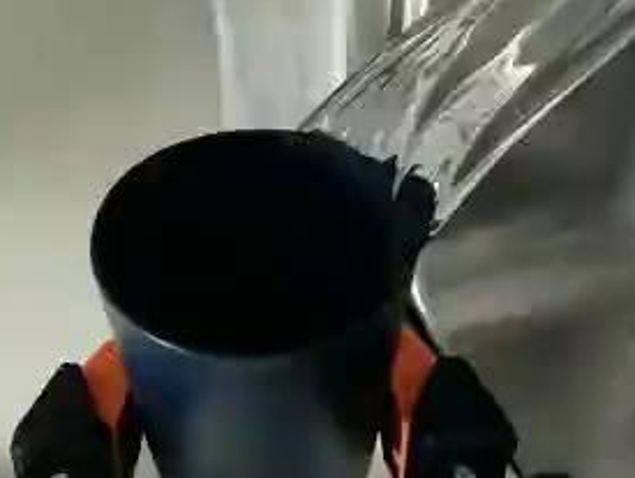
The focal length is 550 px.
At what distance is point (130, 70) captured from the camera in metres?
0.426

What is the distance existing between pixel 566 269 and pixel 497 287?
0.057 metres

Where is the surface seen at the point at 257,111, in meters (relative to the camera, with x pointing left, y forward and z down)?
(0.051, 0.456, -0.105)

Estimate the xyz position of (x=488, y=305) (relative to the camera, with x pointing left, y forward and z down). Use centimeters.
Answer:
(-12.0, 41.1, 4.8)

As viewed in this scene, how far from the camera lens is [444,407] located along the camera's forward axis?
0.137 m

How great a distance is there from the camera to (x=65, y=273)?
0.502 metres

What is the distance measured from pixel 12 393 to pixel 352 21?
1.628 feet

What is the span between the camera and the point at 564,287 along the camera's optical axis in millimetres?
424

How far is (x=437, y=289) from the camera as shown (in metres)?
0.404

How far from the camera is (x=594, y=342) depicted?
39.5 cm

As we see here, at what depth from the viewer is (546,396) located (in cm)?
38.2

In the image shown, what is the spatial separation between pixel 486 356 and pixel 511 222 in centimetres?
9.7

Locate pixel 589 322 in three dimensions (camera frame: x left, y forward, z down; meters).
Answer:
(-0.186, 0.404, 0.058)

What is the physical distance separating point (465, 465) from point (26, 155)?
422 millimetres

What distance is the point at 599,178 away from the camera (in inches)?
16.41

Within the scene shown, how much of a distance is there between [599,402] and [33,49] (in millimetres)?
460

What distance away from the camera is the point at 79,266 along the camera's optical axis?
50.2cm

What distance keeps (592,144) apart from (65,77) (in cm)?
38.5
